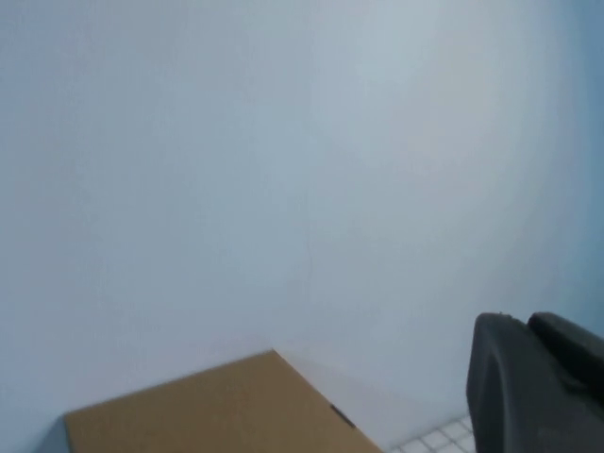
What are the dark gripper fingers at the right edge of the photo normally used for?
Grasping and holding objects
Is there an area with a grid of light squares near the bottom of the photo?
Yes, a light grid pattern is visible near the bottom right.
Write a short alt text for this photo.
Brown flat surface against a plain pale wall
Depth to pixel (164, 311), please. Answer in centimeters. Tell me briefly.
It's roughly 62.2 centimeters from the lens.
